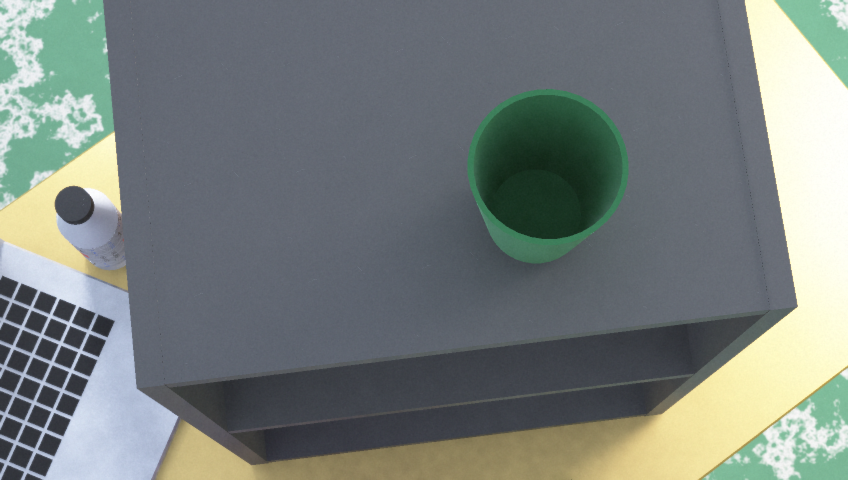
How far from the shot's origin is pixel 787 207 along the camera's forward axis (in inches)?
58.67

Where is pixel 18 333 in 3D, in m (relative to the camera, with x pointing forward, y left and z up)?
(1.460, 0.363, -0.084)

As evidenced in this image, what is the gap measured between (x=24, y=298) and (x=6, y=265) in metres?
0.04

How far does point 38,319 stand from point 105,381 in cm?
8.3

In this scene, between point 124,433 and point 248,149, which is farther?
point 124,433

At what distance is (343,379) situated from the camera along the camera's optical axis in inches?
46.09

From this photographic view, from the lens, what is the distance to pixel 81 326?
4.789 feet

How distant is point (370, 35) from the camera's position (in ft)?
3.08

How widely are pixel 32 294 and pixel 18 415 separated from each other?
109 mm

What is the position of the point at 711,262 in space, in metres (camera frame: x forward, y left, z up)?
(0.908, -0.160, -0.013)

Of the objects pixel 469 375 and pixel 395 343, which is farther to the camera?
pixel 469 375

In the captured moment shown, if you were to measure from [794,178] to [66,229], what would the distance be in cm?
65.3

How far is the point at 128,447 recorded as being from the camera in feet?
4.72

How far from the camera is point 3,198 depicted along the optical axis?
246.0 cm

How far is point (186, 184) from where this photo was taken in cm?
92.0

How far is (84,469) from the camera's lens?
1434 mm
